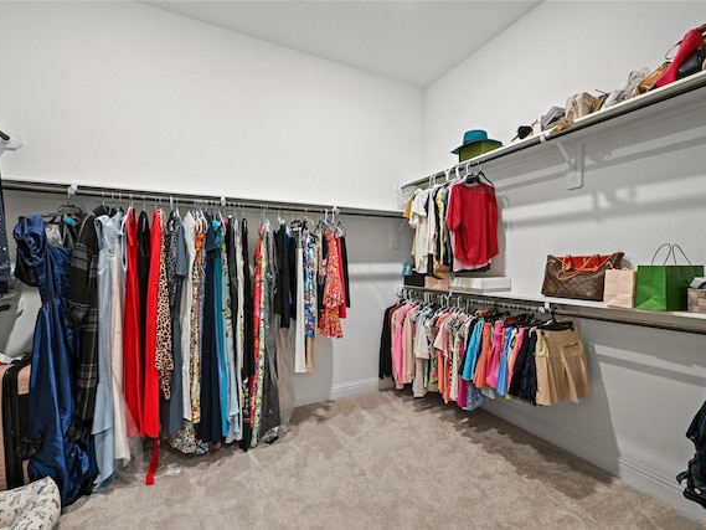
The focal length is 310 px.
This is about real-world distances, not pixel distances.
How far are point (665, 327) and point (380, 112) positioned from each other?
2579mm

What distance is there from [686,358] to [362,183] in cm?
236

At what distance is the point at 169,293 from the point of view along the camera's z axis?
1.77 metres

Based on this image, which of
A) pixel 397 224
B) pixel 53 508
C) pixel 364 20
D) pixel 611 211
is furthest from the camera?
pixel 397 224

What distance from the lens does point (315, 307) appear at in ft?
7.28

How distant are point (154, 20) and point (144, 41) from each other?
0.18 metres

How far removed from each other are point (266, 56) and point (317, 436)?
2926 mm

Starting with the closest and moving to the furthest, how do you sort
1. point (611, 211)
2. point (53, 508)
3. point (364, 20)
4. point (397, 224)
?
point (53, 508) < point (611, 211) < point (364, 20) < point (397, 224)

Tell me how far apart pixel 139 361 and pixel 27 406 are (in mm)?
485

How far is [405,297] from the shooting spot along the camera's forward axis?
9.94 feet

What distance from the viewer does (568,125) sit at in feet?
5.60

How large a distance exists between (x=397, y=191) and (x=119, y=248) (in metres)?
2.33

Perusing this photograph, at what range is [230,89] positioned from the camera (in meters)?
2.32

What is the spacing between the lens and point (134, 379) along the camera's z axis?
5.68 ft

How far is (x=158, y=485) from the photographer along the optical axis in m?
1.65

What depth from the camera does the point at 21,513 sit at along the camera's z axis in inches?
50.8

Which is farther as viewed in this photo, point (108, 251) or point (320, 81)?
point (320, 81)

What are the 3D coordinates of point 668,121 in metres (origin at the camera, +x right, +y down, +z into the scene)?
(1.57, -0.72, 1.62)

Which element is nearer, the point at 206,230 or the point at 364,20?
the point at 206,230

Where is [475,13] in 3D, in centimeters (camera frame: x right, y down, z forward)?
(87, -180, 225)

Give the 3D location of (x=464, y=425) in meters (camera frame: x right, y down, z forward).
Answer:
(0.82, 1.18, 2.33)

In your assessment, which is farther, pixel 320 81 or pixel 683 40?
pixel 320 81

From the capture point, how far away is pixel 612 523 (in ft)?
4.89
